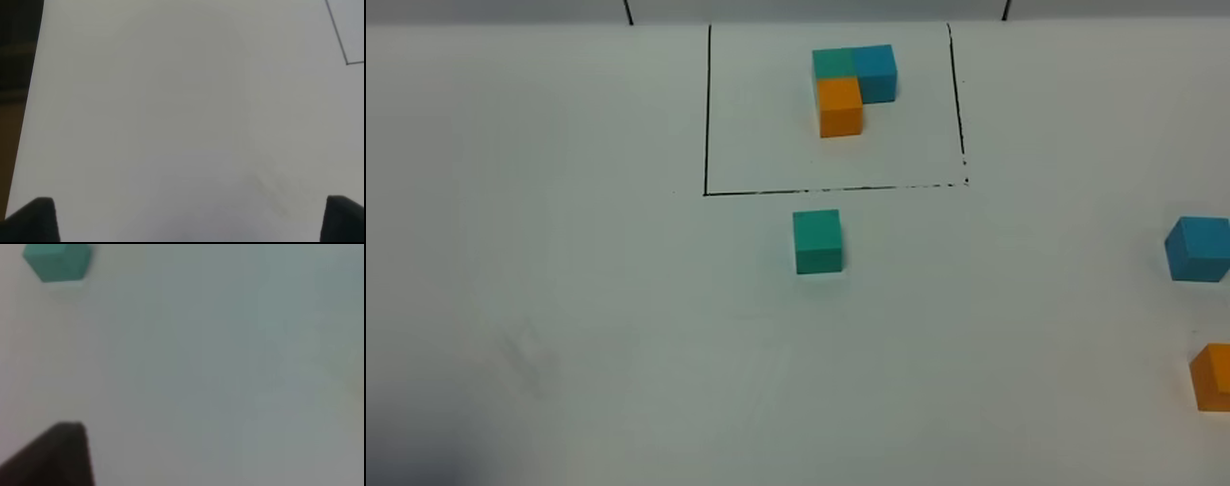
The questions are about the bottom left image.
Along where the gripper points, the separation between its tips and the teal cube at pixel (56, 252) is 361 mm.
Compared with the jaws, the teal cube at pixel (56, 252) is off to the left.
